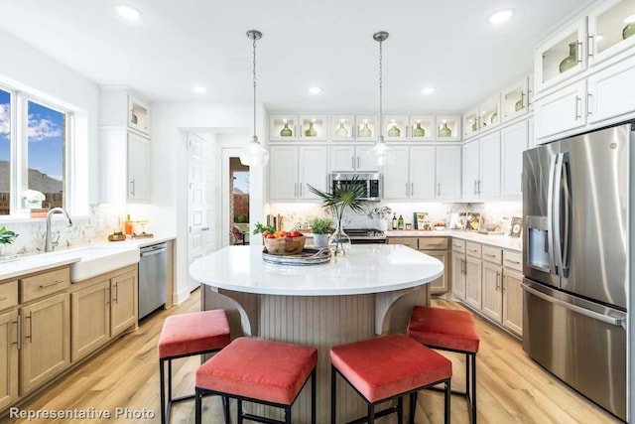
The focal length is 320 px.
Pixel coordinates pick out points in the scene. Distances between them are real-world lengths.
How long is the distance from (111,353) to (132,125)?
2.52 metres

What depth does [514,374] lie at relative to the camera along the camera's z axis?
246 centimetres

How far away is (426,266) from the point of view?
1.83m

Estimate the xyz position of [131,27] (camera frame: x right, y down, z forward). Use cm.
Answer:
(-144, -143, 246)

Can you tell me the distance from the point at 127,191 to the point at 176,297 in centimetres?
149

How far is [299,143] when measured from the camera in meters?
4.69

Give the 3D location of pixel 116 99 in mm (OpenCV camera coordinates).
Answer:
(-2343, -1308, 3711)

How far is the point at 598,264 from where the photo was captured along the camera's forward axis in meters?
2.01

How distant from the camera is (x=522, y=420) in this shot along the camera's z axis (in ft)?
6.33

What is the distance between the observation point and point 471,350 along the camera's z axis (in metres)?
1.74

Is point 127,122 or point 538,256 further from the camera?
point 127,122

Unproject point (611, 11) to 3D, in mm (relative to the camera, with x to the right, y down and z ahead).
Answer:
(1916, -1305, 2072)

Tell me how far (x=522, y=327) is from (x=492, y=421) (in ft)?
4.23

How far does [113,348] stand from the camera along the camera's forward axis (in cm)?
292

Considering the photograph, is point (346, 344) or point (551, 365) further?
point (551, 365)

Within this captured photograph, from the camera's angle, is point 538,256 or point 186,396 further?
point 538,256

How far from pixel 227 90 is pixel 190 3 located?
1.63 m

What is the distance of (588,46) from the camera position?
86.1 inches

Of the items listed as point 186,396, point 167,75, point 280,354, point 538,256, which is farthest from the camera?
point 167,75

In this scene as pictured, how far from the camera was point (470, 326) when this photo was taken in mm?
1859

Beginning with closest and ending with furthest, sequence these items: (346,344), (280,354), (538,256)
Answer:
(280,354) → (346,344) → (538,256)

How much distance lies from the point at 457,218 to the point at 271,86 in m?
3.32

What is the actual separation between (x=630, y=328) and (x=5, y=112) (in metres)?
4.93
